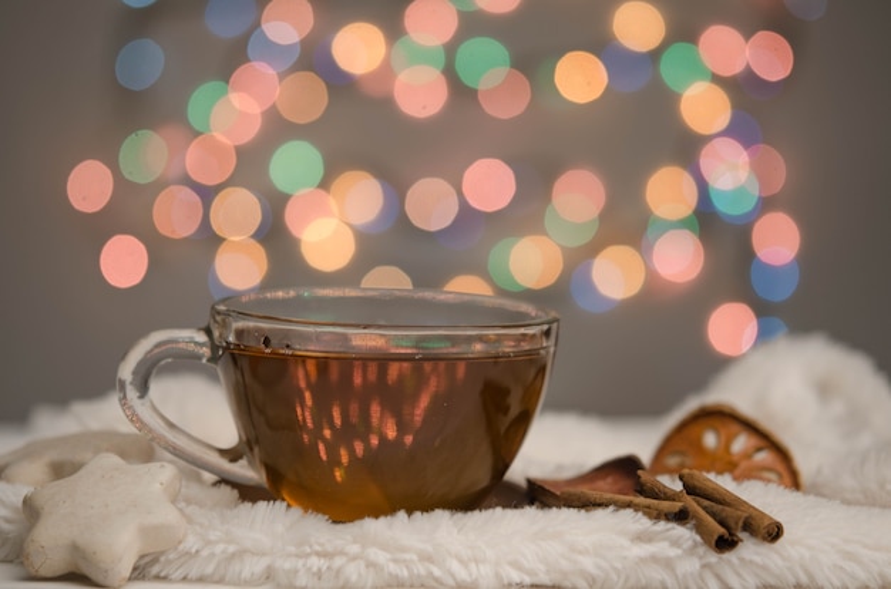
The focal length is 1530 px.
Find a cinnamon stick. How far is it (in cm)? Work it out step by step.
Pixel: (609, 501)
Edges: (530, 491), (689, 512)
Size in the image = √((689 - 530)² + (512 - 491)²) = 160 px
True size ≈ 4.3 cm
Depth = focal length × true size / size in the image = 1530 × 4.3 / 160 = 41.1 cm
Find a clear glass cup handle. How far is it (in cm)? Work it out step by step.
Pixel: (161, 423)
Edges: (140, 340), (227, 480)
Size in the image = √((227 - 140)² + (480 - 340)²) = 165 px
True size ≈ 4.6 cm
Depth = focal length × true size / size in the image = 1530 × 4.6 / 165 = 42.7 cm
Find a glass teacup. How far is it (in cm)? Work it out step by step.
Pixel: (357, 394)
Edges: (123, 394), (541, 394)
Size in the image = 541 - 123 = 418 px
True size ≈ 11.3 cm
Depth = focal length × true size / size in the image = 1530 × 11.3 / 418 = 41.4 cm
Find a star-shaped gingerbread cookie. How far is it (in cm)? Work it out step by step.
Pixel: (103, 519)
Edges: (22, 549), (178, 492)
Size in the image = √((178 - 22)² + (549 - 492)²) = 166 px
True size ≈ 4.1 cm
Depth = focal length × true size / size in the image = 1530 × 4.1 / 166 = 37.8 cm
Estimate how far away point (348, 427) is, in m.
0.405
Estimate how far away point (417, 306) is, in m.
0.468
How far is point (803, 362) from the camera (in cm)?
58.1
